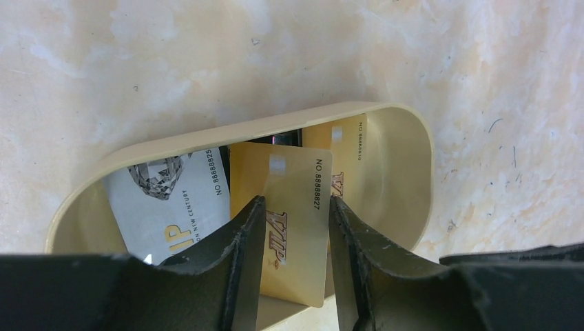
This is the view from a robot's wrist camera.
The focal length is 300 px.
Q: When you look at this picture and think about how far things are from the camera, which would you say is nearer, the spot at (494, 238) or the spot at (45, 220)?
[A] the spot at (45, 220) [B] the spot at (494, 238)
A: A
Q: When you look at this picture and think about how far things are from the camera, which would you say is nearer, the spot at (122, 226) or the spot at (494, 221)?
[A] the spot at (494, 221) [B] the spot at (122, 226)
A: B
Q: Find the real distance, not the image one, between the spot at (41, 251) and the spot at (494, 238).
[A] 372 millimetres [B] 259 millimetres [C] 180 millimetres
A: A
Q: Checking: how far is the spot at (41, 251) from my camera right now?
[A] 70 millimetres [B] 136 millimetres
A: B
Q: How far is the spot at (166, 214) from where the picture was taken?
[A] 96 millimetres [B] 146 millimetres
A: B
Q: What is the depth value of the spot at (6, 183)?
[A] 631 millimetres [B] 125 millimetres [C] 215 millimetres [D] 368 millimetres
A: B
